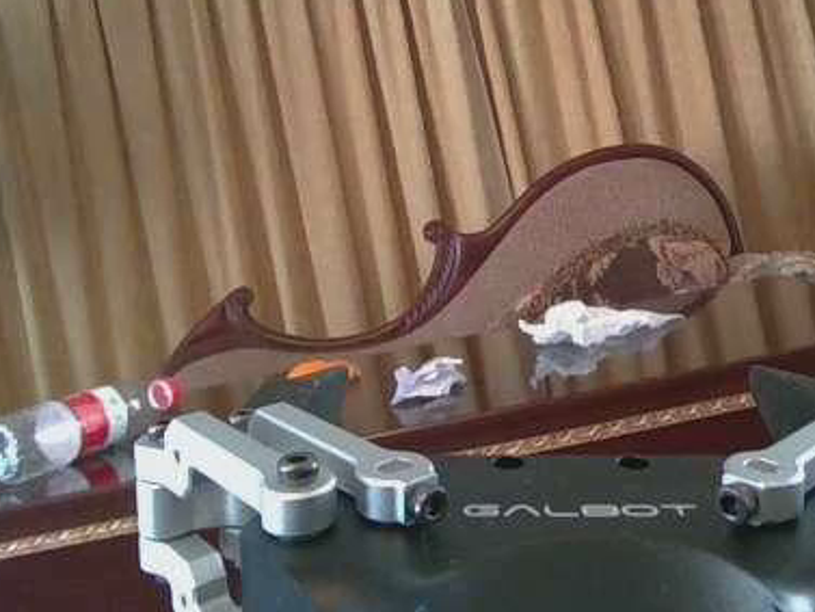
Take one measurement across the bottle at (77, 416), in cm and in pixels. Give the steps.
Physical span ≈ 6.1 cm
Edge pixels: (70, 396), (92, 453)
Apparent span = √((92 − 70)² + (453 − 396)²) = 61 px
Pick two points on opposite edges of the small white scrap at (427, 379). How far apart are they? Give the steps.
Physical span ≈ 6.5 cm
Edge pixels: (397, 386), (462, 372)
Apparent span = √((462 − 397)² + (386 − 372)²) = 66 px
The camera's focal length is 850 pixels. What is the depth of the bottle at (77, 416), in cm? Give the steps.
Distance = focal length × physical span / apparent span = 850 × 6.1 / 61 = 85.0 cm
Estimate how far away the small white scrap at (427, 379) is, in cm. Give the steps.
Distance = focal length × physical span / apparent span = 850 × 6.5 / 66 = 83.7 cm
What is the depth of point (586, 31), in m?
2.902
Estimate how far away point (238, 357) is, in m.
2.245
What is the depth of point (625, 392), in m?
0.706
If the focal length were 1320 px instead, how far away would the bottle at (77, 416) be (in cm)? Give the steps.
Distance = focal length × physical span / apparent span = 1320 × 6.1 / 61 = 132.0 cm
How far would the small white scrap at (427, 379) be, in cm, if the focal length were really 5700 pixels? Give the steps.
Distance = focal length × physical span / apparent span = 5700 × 6.5 / 66 = 561.4 cm
